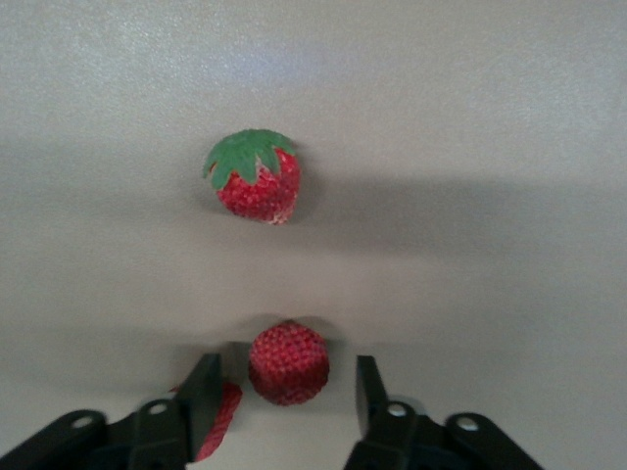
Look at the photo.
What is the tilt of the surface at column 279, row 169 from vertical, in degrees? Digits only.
44
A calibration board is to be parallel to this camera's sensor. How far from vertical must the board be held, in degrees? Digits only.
75
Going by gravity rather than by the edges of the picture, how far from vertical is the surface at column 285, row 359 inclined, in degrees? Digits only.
62
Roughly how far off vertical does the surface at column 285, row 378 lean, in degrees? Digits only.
83
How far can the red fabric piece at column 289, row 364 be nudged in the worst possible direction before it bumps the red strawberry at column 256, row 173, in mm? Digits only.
44
